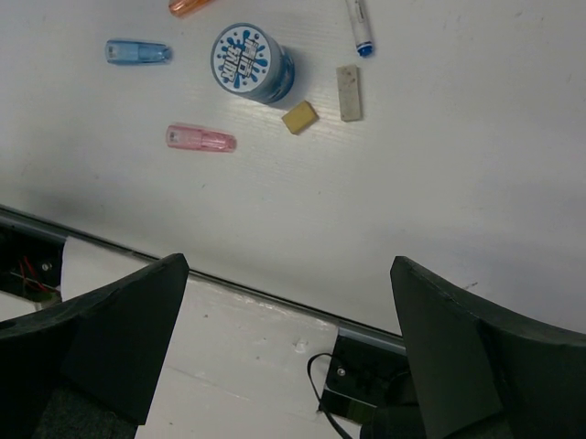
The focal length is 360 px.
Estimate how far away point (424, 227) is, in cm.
37.9
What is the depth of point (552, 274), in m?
0.353
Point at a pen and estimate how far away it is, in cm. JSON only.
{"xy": [361, 27], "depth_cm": 35.0}
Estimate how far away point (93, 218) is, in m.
0.496
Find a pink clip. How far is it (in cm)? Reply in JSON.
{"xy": [192, 137], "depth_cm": 42.2}
